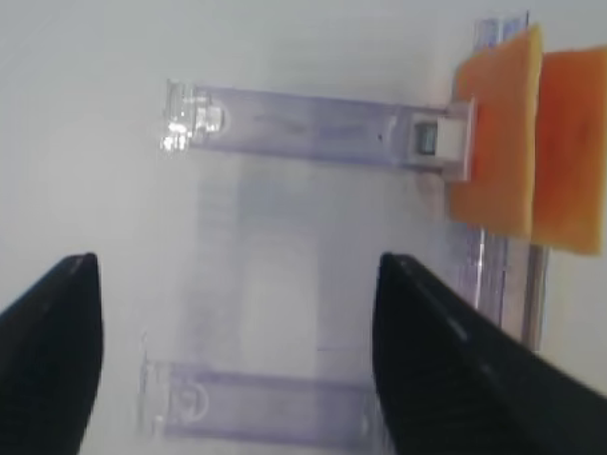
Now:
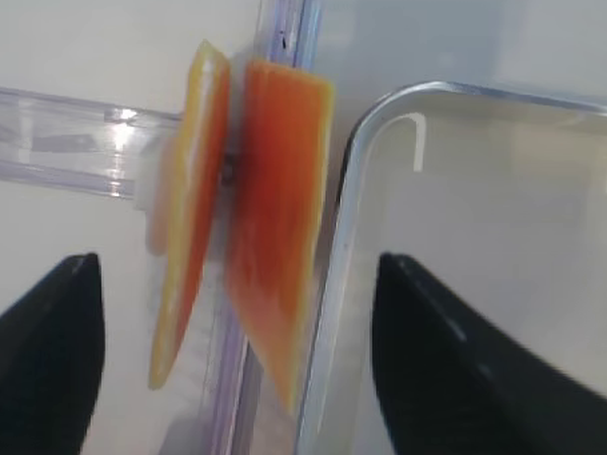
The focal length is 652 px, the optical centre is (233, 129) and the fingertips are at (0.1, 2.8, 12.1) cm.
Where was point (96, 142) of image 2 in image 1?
[367, 129]
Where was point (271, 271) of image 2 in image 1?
[559, 177]
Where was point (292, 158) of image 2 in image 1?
[579, 99]
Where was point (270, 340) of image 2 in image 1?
[563, 219]
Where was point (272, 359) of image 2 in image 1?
[572, 228]
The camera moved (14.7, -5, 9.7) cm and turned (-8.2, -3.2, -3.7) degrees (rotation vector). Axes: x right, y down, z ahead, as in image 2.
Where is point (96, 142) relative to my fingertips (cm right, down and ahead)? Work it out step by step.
Same point in image 1: (367, 129)
Lens distortion: small
Without the rotation = (367, 129) rotated by (8.2, 3.2, 3.7) degrees = (410, 45)
Parallax in x = 410 - 96 = 314 px
Pixels from centre = 410 - 233 = 177 px
Depth = (focal length * move right - pixels from centre * move ahead) / parallax = (652 * 14.7 - 177 * 9.7) / 314 = (9584.4 - 1716.9) / 314 = 7867.5 / 314 = 25.1 cm
Right of the camera = (x - centre x) * depth / focal length = (96 - 233) * 25.1 / 652 = -5.3 cm
Down from the camera = (y - centre y) * depth / focal length = (142 - 129) * 25.1 / 652 = 0.5 cm
Offset = (right, down, depth) - fingertips = (-5.3, 0.5, 25.1) - (0.1, 2.8, 12.1) = (-5.4, -2.3, 13.0) cm
Between the fingers? no
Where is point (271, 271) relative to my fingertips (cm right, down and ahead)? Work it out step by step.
Same point in image 1: (559, 177)
Lens distortion: small
Without the rotation = (559, 177) rotated by (8.2, 3.2, 3.7) degrees = (604, 106)
Parallax in x = 604 - 271 = 333 px
Pixels from centre = 604 - 233 = 371 px
Depth = (focal length * move right - pixels from centre * move ahead) / parallax = (652 * 14.7 - 371 * 9.7) / 333 = (9584.4 - 3598.7) / 333 = 5985.7 / 333 = 18.0 cm
Right of the camera = (x - centre x) * depth / focal length = (271 - 233) * 18.0 / 652 = 1.0 cm
Down from the camera = (y - centre y) * depth / focal length = (271 - 129) * 18.0 / 652 = 3.9 cm
Offset = (right, down, depth) - fingertips = (1.0, 3.9, 18.0) - (0.1, 2.8, 12.1) = (0.9, 1.1, 5.9) cm
Between the fingers? no
